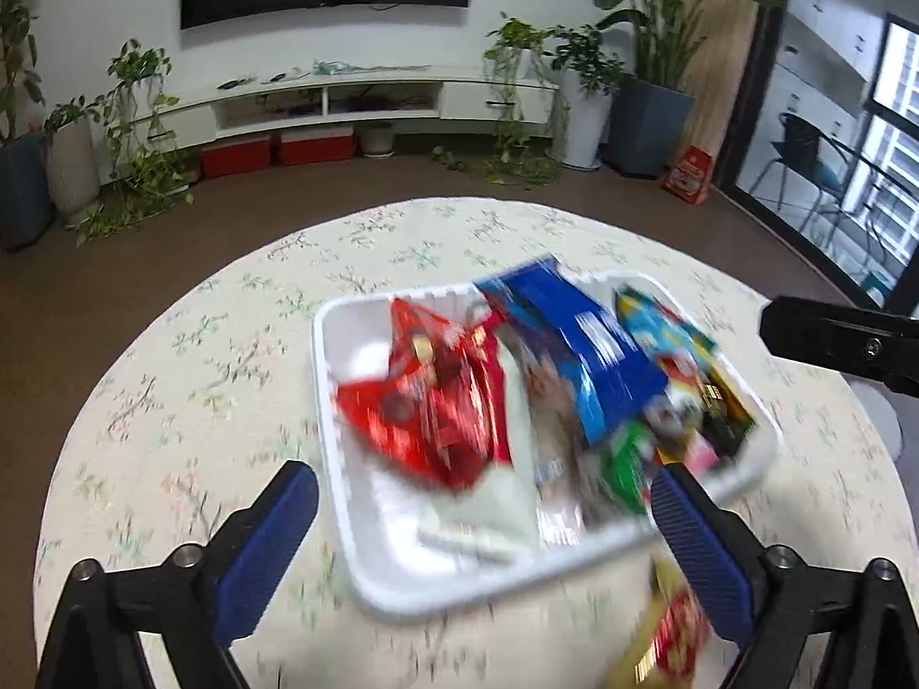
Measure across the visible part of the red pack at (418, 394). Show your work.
True size ≈ 7.8 cm
Opposite edges: (333, 401), (504, 388)
Size in the image = √((504 − 333)² + (401 − 388)²) = 171 px
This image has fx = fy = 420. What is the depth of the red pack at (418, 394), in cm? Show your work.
Depth = focal length × true size ÷ size in the image = 420 × 7.8 ÷ 171 = 19.2 cm
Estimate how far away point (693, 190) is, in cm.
183.8
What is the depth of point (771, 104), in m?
1.768
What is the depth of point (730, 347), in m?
0.307
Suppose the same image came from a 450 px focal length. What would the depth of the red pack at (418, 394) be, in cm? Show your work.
Depth = focal length × true size ÷ size in the image = 450 × 7.8 ÷ 171 = 20.5 cm
